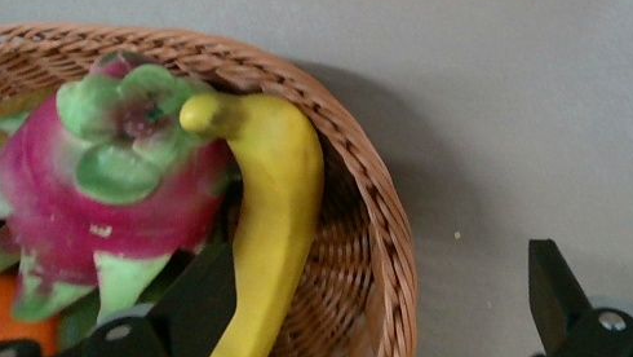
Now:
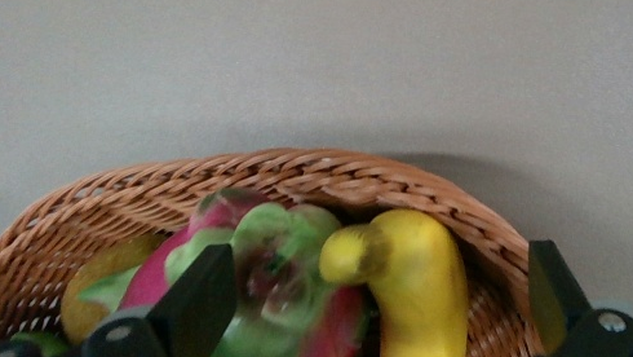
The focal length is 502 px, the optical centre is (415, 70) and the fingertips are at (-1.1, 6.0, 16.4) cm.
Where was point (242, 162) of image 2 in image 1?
[149, 35]
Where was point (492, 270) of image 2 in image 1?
[340, 160]
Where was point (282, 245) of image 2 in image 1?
[163, 101]
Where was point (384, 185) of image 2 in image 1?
[264, 74]
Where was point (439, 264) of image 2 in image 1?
[292, 141]
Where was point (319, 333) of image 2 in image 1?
[180, 174]
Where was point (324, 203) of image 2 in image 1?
[217, 84]
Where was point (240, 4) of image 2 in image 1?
out of view
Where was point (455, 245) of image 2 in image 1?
[313, 133]
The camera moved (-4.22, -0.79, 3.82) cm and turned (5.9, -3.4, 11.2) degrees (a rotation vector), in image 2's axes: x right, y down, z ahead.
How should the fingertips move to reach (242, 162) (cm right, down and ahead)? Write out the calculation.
Same point in image 1: (149, 35)
Lens distortion: small
Corrected for the turn = (149, 35) rotated by (-5.9, 3.4, -11.2) degrees = (188, 135)
Disparity in x = 188 - 242 = -54 px
Pixels from centre = 188 - 415 = -227 px
Depth = (focal length * move right - pixels from centre * move ahead) / disparity = (502 * (-4.22) - (-227) * 3.82) / (-54) = (-2118.44 - (-867.14)) / (-54) = -1251.3 / (-54) = 23.2 cm
Right of the camera = (x - centre x) * depth / focal length = (242 - 415) * 23.2 / 502 = -8.0 cm
Down from the camera = (y - centre y) * depth / focal length = (162 - 70) * 23.2 / 502 = 4.3 cm
From the fingertips = (right, down, depth) - fingertips = (-8.0, 4.3, 23.2) - (-1.1, 6.0, 16.4) = (-6.9, -1.7, 6.8) cm
If I closed now, would that point be between the fingertips? no
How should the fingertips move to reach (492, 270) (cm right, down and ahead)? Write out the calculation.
Same point in image 1: (340, 160)
Lens distortion: small
Corrected for the turn = (340, 160) rotated by (-5.9, 3.4, -11.2) degrees = (393, 224)
Disparity in x = 393 - 492 = -99 px
Pixels from centre = 393 - 415 = -22 px
Depth = (focal length * move right - pixels from centre * move ahead) / disparity = (502 * (-4.22) - (-22) * 3.82) / (-99) = (-2118.44 - (-84.04)) / (-99) = -2034.4 / (-99) = 20.5 cm
Right of the camera = (x - centre x) * depth / focal length = (492 - 415) * 20.5 / 502 = 3.1 cm
Down from the camera = (y - centre y) * depth / focal length = (270 - 70) * 20.5 / 502 = 8.2 cm
From the fingertips = (right, down, depth) - fingertips = (3.1, 8.2, 20.5) - (-1.1, 6.0, 16.4) = (4.2, 2.2, 4.1) cm
If I closed now, would that point be between the fingertips? no
